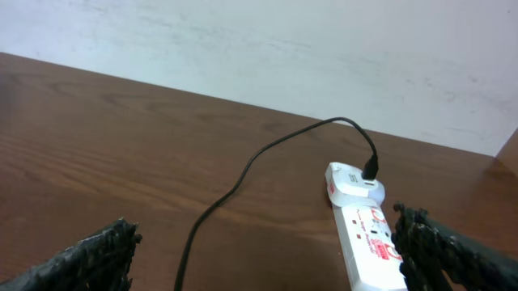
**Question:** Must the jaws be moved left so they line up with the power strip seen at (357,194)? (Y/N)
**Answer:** N.

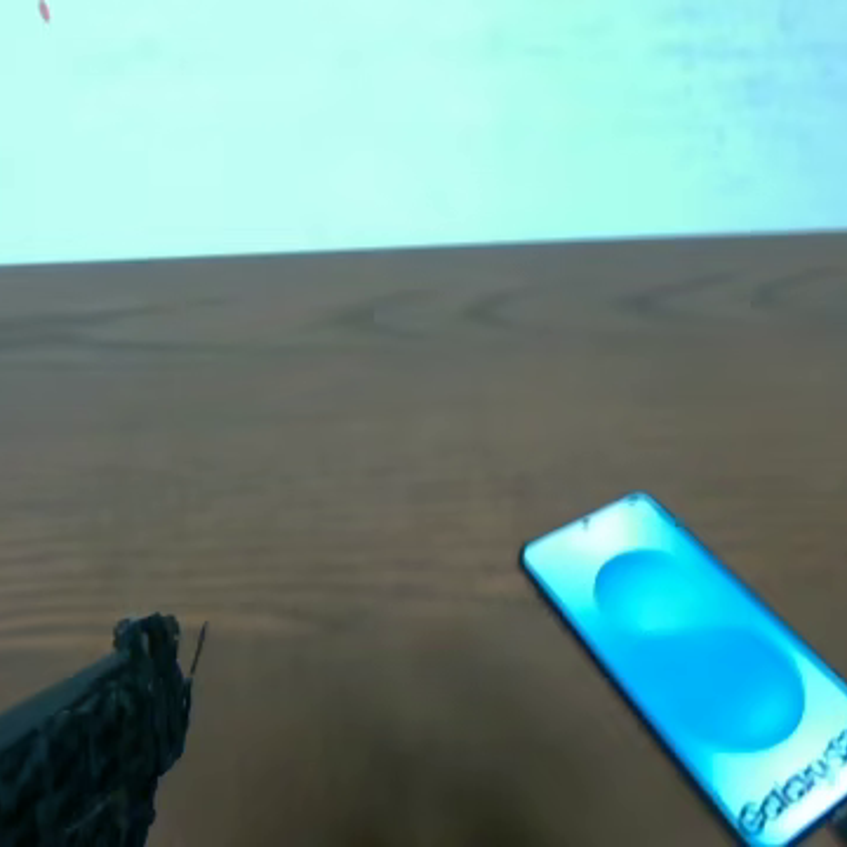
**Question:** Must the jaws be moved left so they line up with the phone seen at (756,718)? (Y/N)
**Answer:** N.

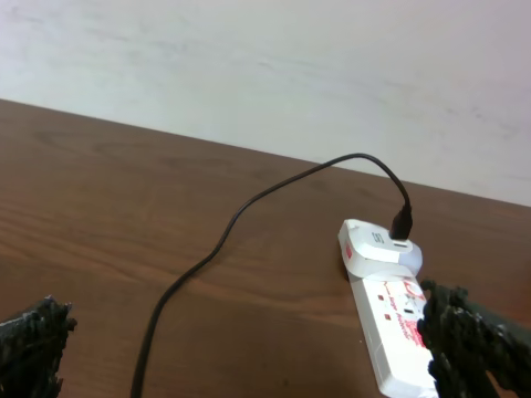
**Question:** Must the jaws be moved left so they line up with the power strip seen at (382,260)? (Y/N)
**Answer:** N.

